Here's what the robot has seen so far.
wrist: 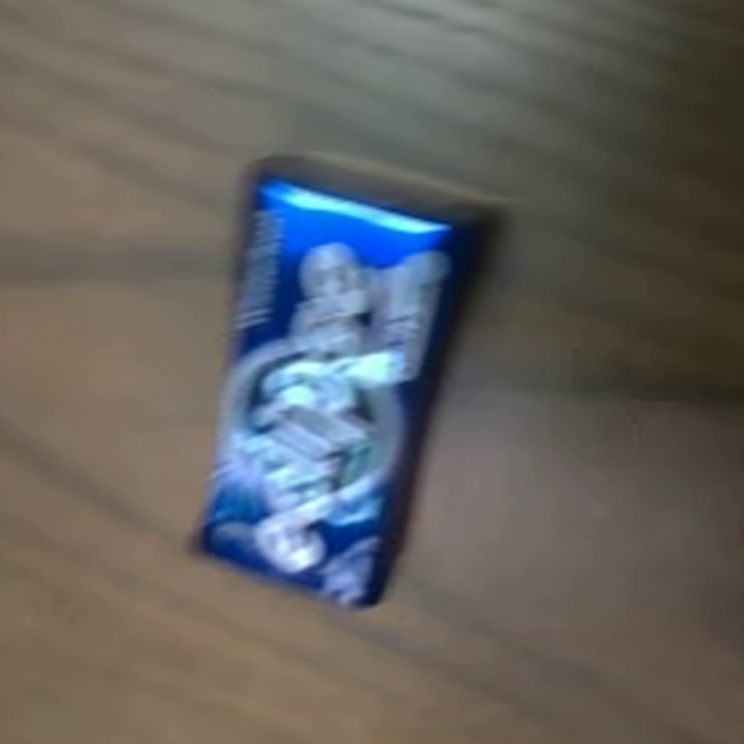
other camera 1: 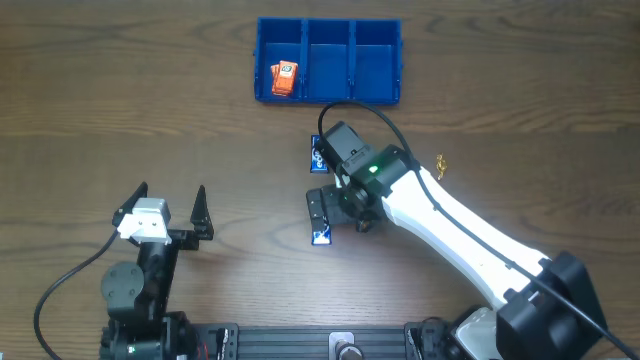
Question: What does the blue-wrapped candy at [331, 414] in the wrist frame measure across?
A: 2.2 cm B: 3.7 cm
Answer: B

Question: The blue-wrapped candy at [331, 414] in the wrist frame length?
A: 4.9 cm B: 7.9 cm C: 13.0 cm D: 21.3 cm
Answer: B

